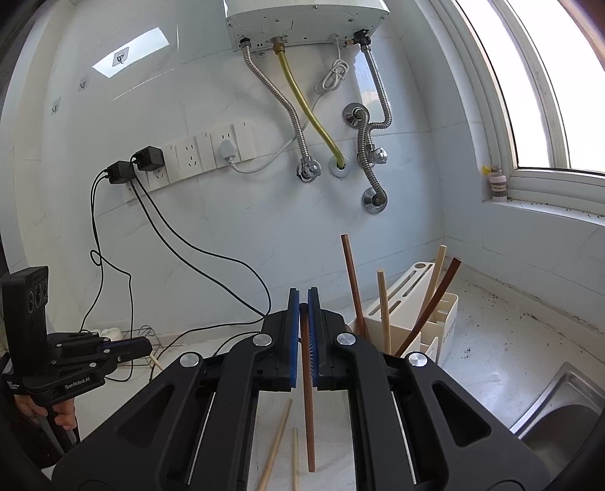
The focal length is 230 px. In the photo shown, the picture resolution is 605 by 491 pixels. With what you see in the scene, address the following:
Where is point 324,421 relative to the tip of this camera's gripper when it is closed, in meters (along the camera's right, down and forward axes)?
(0.033, 0.232, 0.132)

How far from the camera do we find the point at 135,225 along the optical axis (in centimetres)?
46.0

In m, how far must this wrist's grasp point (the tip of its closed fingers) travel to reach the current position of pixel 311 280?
0.43

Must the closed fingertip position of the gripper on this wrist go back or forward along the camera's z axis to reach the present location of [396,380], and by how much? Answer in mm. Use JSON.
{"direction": "back", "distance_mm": 66}

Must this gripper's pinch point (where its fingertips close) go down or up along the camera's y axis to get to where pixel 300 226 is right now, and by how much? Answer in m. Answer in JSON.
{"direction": "up", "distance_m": 0.063}

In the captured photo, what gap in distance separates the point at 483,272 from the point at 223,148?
67.2 cm

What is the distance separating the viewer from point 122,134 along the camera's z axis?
0.40m

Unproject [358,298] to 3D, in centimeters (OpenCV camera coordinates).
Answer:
(6.3, 6.6, 24.6)

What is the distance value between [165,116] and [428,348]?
0.65 m

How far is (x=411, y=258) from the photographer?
58.1 centimetres

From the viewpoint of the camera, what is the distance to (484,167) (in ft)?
1.25

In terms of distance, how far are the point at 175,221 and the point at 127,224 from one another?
0.14 metres

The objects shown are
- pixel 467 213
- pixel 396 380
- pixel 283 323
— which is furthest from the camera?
pixel 467 213

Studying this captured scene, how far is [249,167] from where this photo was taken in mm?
472

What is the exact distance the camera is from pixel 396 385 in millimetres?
64

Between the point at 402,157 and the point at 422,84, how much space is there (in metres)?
0.23

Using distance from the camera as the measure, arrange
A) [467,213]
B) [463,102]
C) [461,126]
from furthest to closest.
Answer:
[467,213] > [461,126] > [463,102]

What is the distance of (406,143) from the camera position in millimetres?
511

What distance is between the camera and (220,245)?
0.50 m

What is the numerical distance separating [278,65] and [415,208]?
491 mm

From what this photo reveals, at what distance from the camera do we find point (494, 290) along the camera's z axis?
39.7cm

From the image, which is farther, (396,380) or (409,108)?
(409,108)

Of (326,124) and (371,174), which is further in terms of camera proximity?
(326,124)

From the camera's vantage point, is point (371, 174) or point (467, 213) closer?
point (371, 174)

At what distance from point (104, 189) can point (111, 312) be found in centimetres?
35.7

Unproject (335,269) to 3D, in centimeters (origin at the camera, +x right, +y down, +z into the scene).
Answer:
(8.3, 7.5, 55.4)

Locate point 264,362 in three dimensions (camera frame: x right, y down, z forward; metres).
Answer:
(-0.013, 0.043, 0.072)
